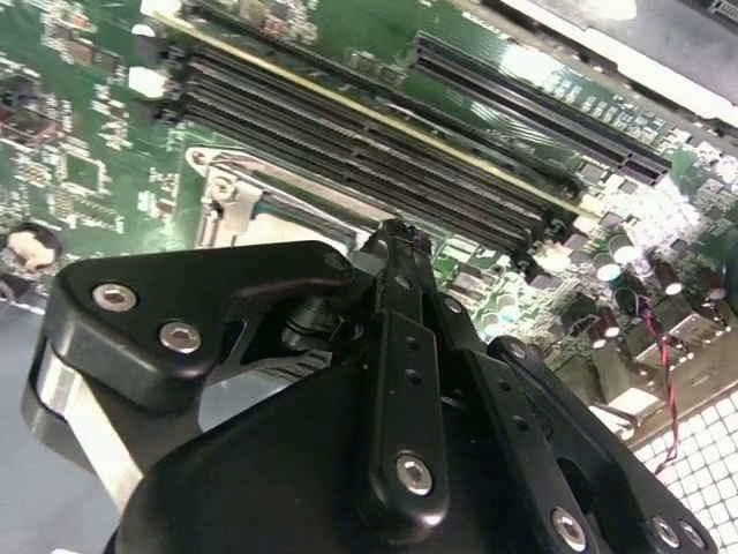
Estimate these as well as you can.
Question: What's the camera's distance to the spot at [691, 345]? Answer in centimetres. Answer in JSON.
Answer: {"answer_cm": 18}

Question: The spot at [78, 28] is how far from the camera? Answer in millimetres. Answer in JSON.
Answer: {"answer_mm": 149}

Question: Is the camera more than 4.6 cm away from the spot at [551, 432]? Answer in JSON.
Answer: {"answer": true}

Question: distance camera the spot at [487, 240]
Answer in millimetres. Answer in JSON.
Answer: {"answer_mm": 176}

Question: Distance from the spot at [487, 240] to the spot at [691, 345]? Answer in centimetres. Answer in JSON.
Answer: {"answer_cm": 9}

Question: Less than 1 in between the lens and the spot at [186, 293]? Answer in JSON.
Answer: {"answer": false}

